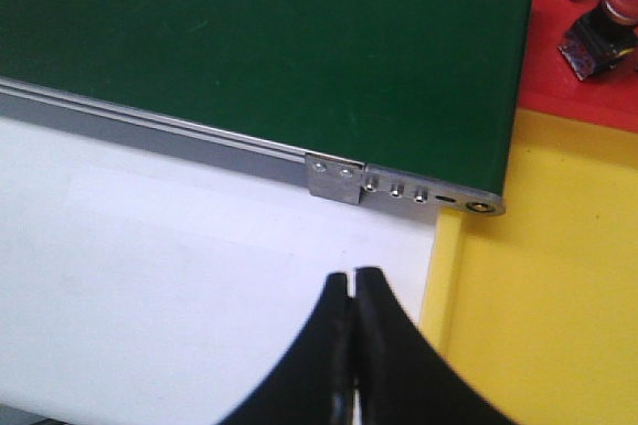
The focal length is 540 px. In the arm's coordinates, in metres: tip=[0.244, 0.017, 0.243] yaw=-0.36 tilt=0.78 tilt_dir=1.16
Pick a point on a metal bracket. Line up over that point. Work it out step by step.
Metal bracket: at (335, 178)
Going straight down, the gripper lands at: (346, 375)
Gap right in the image: about -0.006 m
Gap up in the image: about 0.103 m
Image right, in the arm's axes = (cos(yaw), sin(yaw)) = (cos(-0.36), sin(-0.36)) = (0.936, -0.352)
Image up, in the arm's axes = (-sin(yaw), cos(yaw)) = (0.352, 0.936)
Move = gap right * image right + gap up * image up = -0.006 * (0.936, -0.352) + 0.103 * (0.352, 0.936) = (0.031, 0.099) m
Target = tip + move = (0.244, 0.017) + (0.031, 0.099) = (0.275, 0.116) m
Distance to move = sqrt(0.031^2 + 0.099^2) = 0.104 m
Lined up already (within 0.02 m)? 0.104 >= 0.02, so no
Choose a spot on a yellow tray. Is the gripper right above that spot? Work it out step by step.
Yellow tray: at (565, 304)
Going straight down, the gripper lands at: (346, 375)
Gap right in the image: about 0.135 m
Gap up in the image: about 0.038 m
Image right, in the arm's axes = (cos(yaw), sin(yaw)) = (cos(-0.36), sin(-0.36)) = (0.936, -0.352)
Image up, in the arm's axes = (-sin(yaw), cos(yaw)) = (0.352, 0.936)
Move = gap right * image right + gap up * image up = 0.135 * (0.936, -0.352) + 0.038 * (0.352, 0.936) = (0.140, -0.012) m
Target = tip + move = (0.244, 0.017) + (0.140, -0.012) = (0.384, 0.005) m
Distance to move = sqrt(0.140^2 + (-0.012)^2) = 0.141 m
Lined up (within 0.02 m)? 0.141 >= 0.02, so no
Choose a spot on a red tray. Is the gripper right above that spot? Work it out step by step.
Red tray: at (616, 99)
Going straight down, the gripper lands at: (346, 375)
Gap right in the image: about 0.193 m
Gap up in the image: about 0.179 m
Image right, in the arm's axes = (cos(yaw), sin(yaw)) = (cos(-0.36), sin(-0.36)) = (0.936, -0.352)
Image up, in the arm's axes = (-sin(yaw), cos(yaw)) = (0.352, 0.936)
Move = gap right * image right + gap up * image up = 0.193 * (0.936, -0.352) + 0.179 * (0.352, 0.936) = (0.244, 0.100) m
Target = tip + move = (0.244, 0.017) + (0.244, 0.100) = (0.488, 0.117) m
Distance to move = sqrt(0.244^2 + 0.100^2) = 0.264 m
Lined up (within 0.02 m)? 0.264 >= 0.02, so no
